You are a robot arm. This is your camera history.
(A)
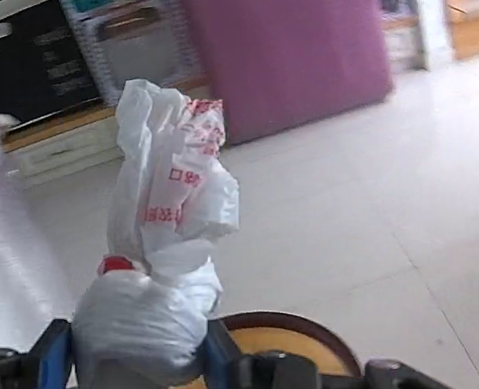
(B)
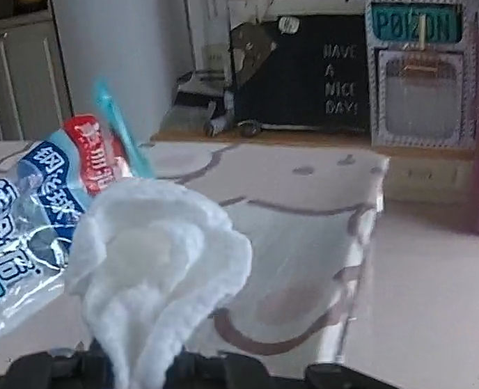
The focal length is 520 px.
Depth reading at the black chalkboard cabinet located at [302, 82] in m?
I'd say 2.15 m.
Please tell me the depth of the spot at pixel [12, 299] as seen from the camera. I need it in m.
Maybe 0.23 m.
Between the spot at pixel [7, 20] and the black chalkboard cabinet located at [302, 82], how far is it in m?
Roughly 1.56 m in a straight line.
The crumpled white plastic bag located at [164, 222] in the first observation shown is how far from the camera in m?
Close to 0.13 m.
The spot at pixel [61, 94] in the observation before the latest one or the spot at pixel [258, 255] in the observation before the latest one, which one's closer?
The closer one is the spot at pixel [258, 255] in the observation before the latest one.
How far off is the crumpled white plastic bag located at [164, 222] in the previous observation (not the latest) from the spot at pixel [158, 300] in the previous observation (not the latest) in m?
Roughly 0.02 m in a straight line.
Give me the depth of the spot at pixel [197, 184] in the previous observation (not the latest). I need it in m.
About 0.14 m.
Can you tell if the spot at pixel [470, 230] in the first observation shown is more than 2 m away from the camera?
no
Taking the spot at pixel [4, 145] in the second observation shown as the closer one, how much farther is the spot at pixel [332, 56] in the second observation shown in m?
Roughly 1.27 m farther from the camera.
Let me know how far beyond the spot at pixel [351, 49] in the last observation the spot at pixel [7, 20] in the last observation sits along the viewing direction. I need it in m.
Approximately 0.42 m.
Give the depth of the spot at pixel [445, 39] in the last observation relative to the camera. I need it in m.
Close to 1.78 m.
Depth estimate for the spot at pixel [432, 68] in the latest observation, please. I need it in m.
Estimated at 1.84 m.
